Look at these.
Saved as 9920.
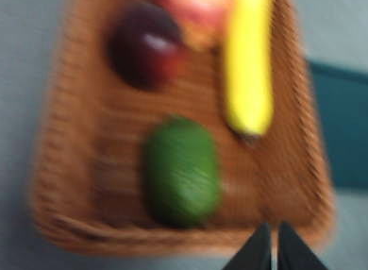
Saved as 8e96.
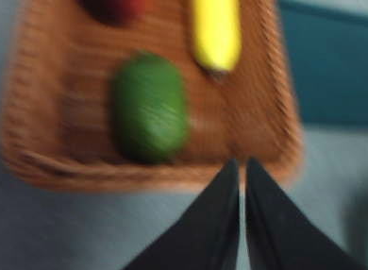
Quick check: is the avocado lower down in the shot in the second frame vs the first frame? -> No
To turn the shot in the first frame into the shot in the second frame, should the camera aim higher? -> No
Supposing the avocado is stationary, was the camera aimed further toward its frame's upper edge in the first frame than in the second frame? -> Yes
